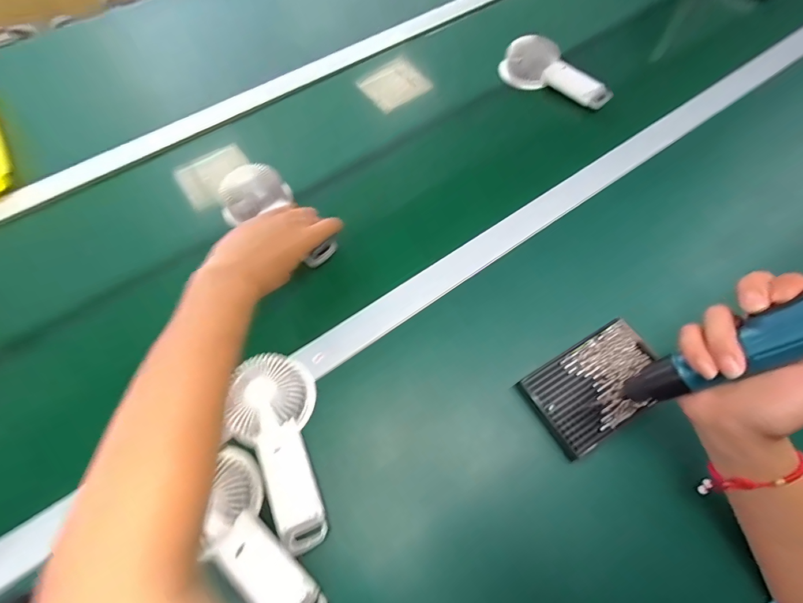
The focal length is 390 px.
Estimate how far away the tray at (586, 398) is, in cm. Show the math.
Opposite edges: (543, 424), (649, 349)
True size: about 13.5 cm
Apparent size = sqrt((649 - 543)^2 + (424 - 349)^2) = 130 px
Distance from the camera = focal length * true size / apparent size = 390 * 13.5 / 130 = 40.5 cm
